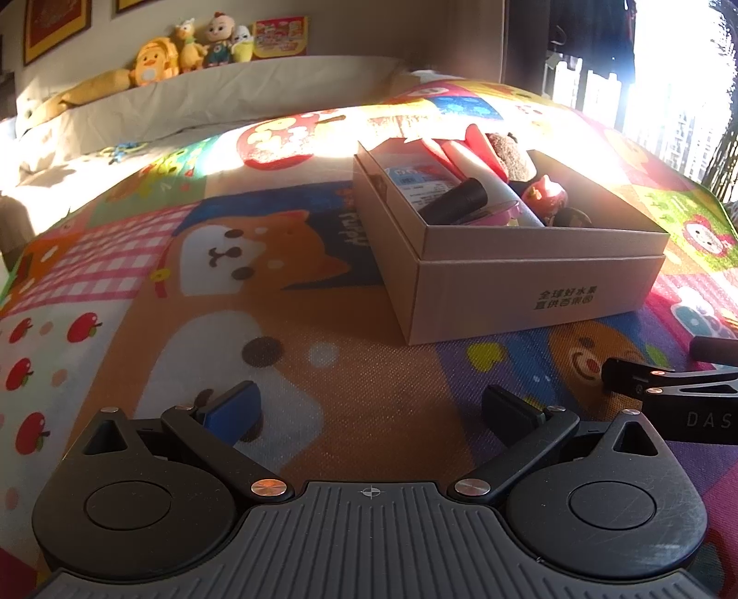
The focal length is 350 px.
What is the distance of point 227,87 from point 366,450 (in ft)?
5.03

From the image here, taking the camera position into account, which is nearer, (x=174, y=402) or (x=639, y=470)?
(x=639, y=470)

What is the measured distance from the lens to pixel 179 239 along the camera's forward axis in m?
0.27

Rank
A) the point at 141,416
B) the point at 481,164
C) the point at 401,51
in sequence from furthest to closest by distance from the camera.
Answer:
the point at 401,51 > the point at 481,164 > the point at 141,416

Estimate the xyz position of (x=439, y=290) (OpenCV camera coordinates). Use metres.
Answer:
(0.033, -0.006, 0.160)

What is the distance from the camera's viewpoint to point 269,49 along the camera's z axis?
120.6cm

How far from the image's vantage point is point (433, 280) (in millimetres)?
155

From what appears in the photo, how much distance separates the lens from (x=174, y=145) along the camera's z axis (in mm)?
1009

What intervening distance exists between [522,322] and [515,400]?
85 mm

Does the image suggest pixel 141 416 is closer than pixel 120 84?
Yes

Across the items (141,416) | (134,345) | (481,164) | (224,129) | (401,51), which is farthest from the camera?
(401,51)

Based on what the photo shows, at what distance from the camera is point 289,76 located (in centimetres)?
115.9

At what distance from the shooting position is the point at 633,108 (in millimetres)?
1881

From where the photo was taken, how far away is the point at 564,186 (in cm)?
27.2

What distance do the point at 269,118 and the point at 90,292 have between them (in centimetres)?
125.4

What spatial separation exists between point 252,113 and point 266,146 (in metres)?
1.08

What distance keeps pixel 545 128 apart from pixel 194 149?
50.5 cm

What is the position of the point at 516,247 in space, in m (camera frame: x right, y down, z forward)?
(0.070, -0.027, 0.153)

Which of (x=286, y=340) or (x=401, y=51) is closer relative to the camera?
(x=286, y=340)

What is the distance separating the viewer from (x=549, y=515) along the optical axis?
0.156ft

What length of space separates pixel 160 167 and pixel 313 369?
0.41 metres

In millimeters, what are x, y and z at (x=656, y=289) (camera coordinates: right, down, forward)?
(267, -14, 238)

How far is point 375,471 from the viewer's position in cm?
12.8
